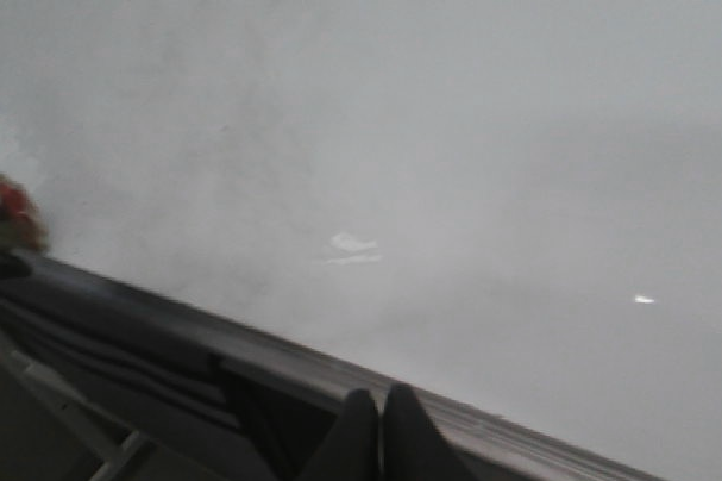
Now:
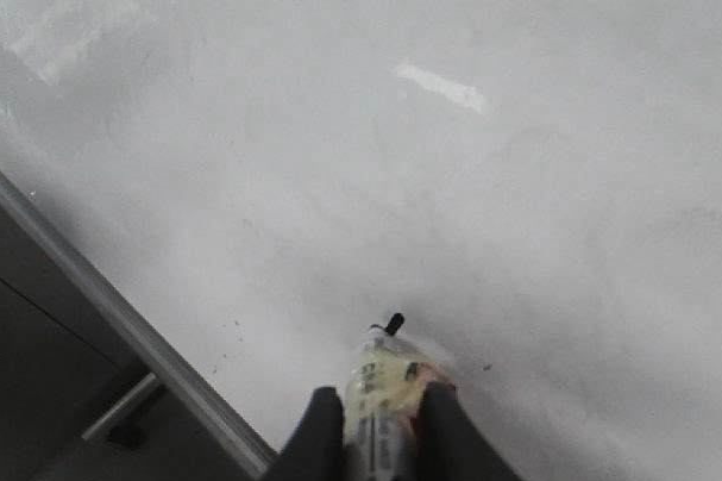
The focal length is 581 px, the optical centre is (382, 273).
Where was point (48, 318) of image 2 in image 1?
out of view
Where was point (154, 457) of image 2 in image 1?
out of view
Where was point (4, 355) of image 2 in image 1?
out of view
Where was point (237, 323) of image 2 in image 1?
[87, 200]
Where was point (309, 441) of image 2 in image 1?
on the gripper
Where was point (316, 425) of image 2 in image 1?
on the gripper
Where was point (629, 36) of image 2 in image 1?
out of view
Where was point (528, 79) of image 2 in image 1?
out of view
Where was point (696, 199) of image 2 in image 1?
out of view
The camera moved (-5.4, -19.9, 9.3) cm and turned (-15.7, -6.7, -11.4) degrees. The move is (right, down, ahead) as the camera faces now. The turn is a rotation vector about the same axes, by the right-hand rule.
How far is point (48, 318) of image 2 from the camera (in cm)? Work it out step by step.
Match in image 1: out of view, so can't triangulate
Depth by eye ≈ 98.3 cm
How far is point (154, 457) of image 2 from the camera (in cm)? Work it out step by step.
Match in image 1: out of view, so can't triangulate
Depth by eye ≈ 122.7 cm
